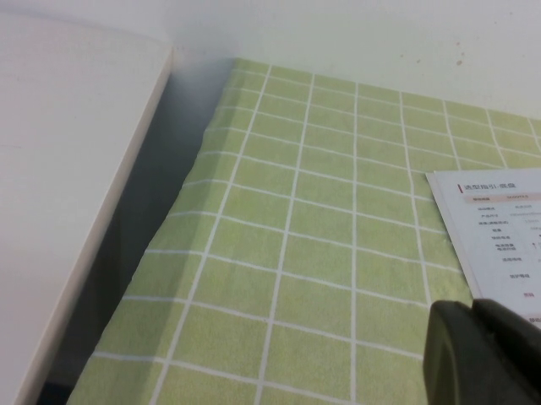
Find which of point [15, 214] and point [17, 86] lies farther from the camera.

point [17, 86]

Which of point [215, 246] and point [218, 345] is at the front, depth-wise?

point [218, 345]

Can you tell how much farther the camera is from point [530, 39] than from point [353, 356]? Give it in cm.

24.0

dist point [353, 356] to point [358, 67]? Give it in cm.

38.0

Tell me how far it is between point [530, 39] and point [17, 86]. Give it in cm.

50.2

Any idea how far point [15, 214] is from point [215, 246]? Give it in cm.

13.0

What depth would a depth sensor at the camera report for point [358, 67]? Give it in cm.

57.8

